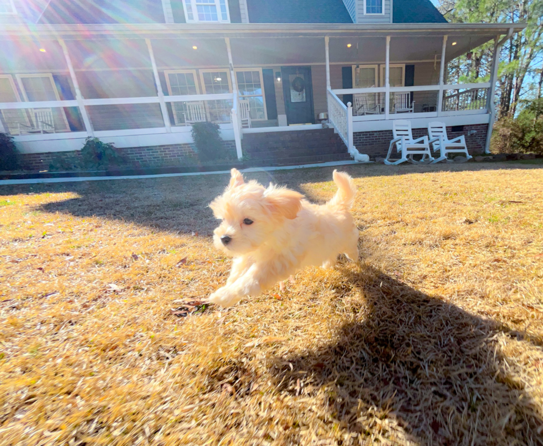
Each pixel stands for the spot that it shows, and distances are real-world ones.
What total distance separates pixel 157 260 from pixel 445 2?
32049 millimetres

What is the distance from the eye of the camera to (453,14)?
808 inches

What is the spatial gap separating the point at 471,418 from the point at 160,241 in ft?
10.9

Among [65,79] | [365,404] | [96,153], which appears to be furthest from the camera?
[65,79]

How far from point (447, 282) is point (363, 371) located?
1.20 metres

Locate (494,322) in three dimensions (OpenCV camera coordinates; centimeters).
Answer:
(140, 62, 152)

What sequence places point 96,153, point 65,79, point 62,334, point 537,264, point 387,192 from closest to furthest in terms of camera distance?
point 62,334
point 537,264
point 387,192
point 96,153
point 65,79

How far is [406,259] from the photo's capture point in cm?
238

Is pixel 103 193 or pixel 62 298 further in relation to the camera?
pixel 103 193

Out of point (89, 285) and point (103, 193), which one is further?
point (103, 193)

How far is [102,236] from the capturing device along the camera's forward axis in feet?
11.8

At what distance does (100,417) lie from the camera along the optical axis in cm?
111

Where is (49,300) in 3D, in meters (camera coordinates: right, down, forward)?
(-1.90, 0.66, 2.07)

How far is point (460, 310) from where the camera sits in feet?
5.43

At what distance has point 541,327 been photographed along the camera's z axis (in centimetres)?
145

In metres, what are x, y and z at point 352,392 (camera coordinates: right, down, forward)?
(0.40, 0.84, 1.20)

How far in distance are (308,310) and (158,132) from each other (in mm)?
10744

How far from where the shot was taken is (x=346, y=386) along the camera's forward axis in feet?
4.02

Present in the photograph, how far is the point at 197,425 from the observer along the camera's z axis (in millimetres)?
1076

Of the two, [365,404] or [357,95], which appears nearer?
[365,404]

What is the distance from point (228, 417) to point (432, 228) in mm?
3028

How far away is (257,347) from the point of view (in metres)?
1.51

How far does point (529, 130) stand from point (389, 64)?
7827 mm
